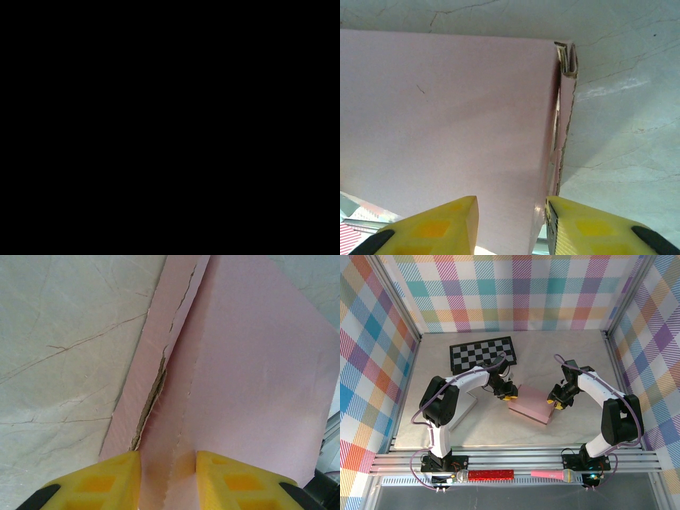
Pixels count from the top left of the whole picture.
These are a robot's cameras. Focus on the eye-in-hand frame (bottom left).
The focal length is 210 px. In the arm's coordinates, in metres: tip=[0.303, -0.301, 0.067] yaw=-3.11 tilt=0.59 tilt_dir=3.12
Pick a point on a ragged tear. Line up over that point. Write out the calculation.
Ragged tear: pixel (151, 398)
Spot straight below the gripper: (169, 462)
Error right in the picture ≈ 0.002 m
Error up in the picture ≈ 0.026 m
Picture right, in the arm's axes = (cos(yaw), sin(yaw)) = (cos(-3.11), sin(-3.11)) = (-1.000, -0.032)
Picture up, in the arm's axes = (-sin(yaw), cos(yaw)) = (0.032, -1.000)
Move = error right × picture right + error up × picture up = 0.002 × (-1.000, -0.032) + 0.026 × (0.032, -1.000) = (-0.001, -0.026) m
New position = tip + move = (0.303, -0.301) + (-0.001, -0.026) = (0.302, -0.327) m
Distance to move = √((-0.001)² + (-0.026)²) = 0.026 m
Lined up to begin with (within 0.02 m)? 0.026 ≥ 0.02, so no
